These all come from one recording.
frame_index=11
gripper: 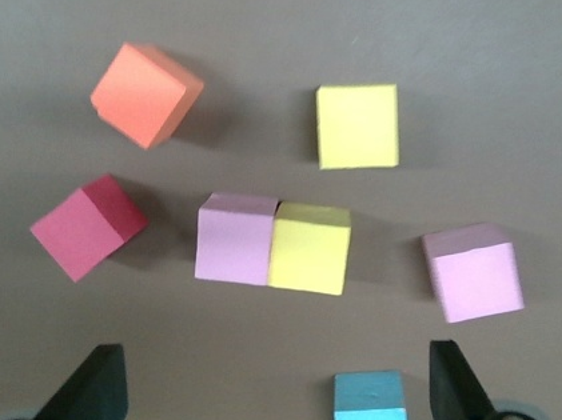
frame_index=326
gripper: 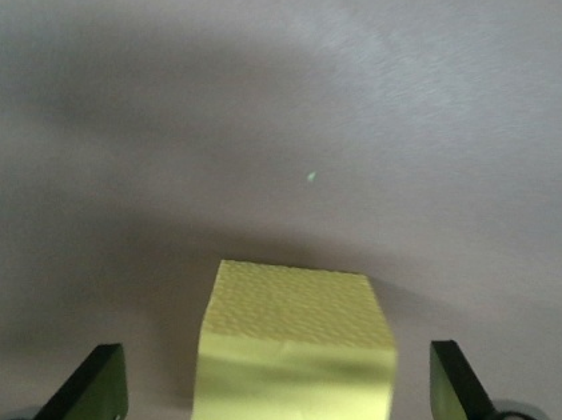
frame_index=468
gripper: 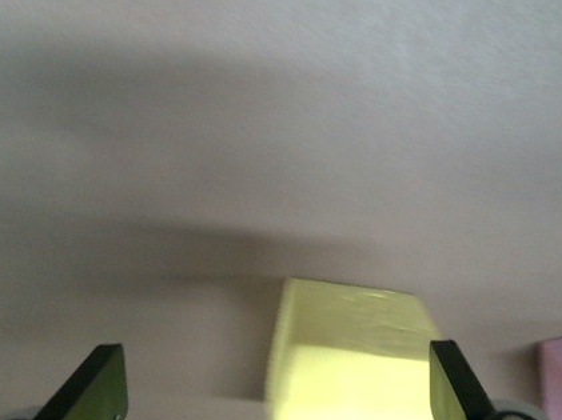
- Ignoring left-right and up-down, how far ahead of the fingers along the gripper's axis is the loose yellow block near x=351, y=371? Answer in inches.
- Approximately 0.7 inches.
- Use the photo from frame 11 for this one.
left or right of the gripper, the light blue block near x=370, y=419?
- Right.
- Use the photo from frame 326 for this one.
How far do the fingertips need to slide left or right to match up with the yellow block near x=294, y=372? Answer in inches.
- 0.2 inches right.
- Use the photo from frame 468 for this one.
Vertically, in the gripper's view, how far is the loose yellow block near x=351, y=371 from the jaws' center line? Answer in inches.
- 0.7 inches down.
